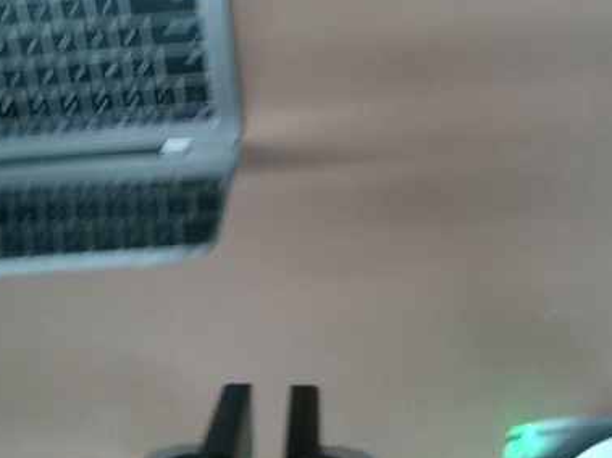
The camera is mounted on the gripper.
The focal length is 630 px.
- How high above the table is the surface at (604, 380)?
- around 0.0 centimetres
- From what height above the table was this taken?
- around 38.4 centimetres
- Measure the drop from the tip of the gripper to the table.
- around 26.2 centimetres
